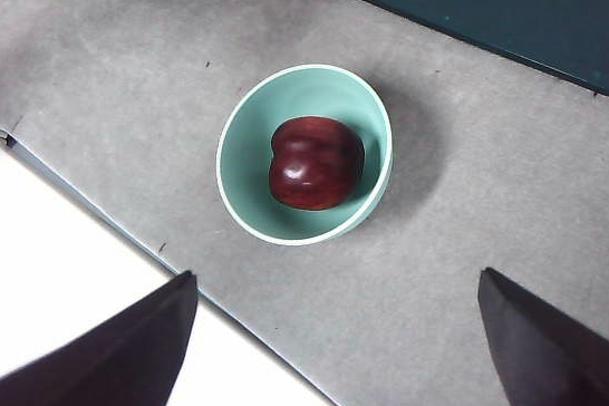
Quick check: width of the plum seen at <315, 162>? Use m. Looks like 0.060m.
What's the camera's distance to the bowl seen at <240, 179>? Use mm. Maybe 347mm.
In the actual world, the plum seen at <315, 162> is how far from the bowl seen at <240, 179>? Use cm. Approximately 6.5cm.
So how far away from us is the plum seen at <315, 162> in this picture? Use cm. It's about 31.2cm away.
